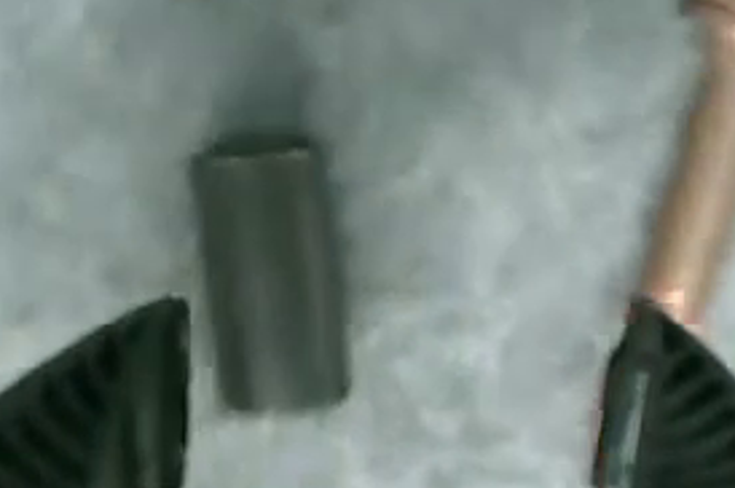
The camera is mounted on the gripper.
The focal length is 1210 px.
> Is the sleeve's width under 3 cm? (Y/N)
Y.
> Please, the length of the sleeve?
Around 3.5 cm.
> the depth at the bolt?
Around 15.3 cm.
